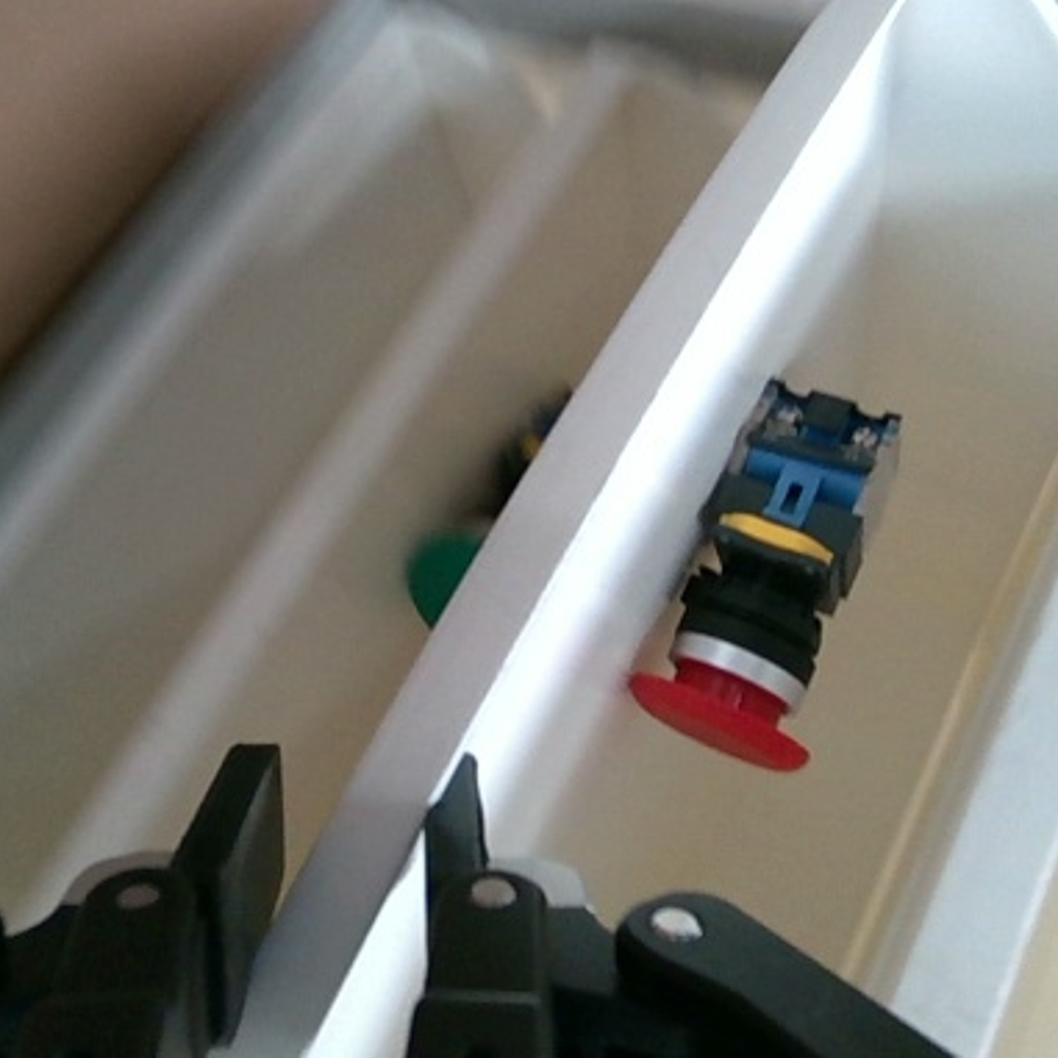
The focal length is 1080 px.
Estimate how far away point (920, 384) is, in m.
0.269
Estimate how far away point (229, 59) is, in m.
0.272
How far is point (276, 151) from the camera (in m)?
0.270
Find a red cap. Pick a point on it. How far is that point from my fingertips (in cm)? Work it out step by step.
Where the fingertips would meet: at (349, 810), depth ≈ 16.4 cm
Red cap: at (706, 703), depth ≈ 17.7 cm
Ahead = object depth - fingertip depth = 17.7 - 16.4 = 1.3 cm
Right of the fingertips ≈ 5.8 cm
Down from the fingertips ≈ -1.3 cm
Total distance = √(ahead² + right² + down²) = √(1.3² + 5.8² + (-1.3)²) = 6.1 cm
